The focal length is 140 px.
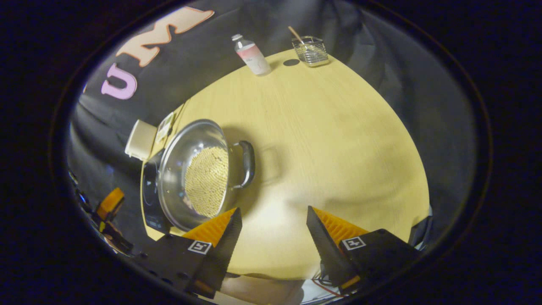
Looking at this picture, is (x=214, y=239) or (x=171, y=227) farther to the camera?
(x=171, y=227)

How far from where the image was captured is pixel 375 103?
8.32 inches

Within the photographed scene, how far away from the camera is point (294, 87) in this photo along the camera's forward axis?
0.309 m

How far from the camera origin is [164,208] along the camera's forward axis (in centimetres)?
25.4

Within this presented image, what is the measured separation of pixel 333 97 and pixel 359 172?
0.624 feet

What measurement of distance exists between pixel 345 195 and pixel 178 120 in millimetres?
703

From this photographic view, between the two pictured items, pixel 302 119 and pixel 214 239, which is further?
pixel 302 119

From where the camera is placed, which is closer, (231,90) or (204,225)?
(204,225)

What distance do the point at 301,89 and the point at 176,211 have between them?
48.6 centimetres

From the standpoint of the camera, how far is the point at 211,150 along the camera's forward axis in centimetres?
32.6

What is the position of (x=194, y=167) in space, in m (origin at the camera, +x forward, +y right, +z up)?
(0.336, -0.214, -0.039)

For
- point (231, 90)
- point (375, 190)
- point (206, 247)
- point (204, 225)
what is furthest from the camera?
point (231, 90)

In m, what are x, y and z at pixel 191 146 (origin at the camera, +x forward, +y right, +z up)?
(0.329, -0.220, 0.029)

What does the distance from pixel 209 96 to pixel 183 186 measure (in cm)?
39.4

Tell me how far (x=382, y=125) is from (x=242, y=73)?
50.7 centimetres

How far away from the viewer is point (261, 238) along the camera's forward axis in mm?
215

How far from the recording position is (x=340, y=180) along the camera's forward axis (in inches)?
7.96

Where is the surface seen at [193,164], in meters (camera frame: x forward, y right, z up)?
(0.342, -0.221, -0.028)

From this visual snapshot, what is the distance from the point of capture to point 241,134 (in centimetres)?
31.5

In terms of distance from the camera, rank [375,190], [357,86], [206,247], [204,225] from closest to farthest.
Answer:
1. [206,247]
2. [204,225]
3. [375,190]
4. [357,86]

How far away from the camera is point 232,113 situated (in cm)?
35.9

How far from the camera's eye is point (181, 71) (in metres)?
0.372

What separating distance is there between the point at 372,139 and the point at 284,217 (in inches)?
8.93
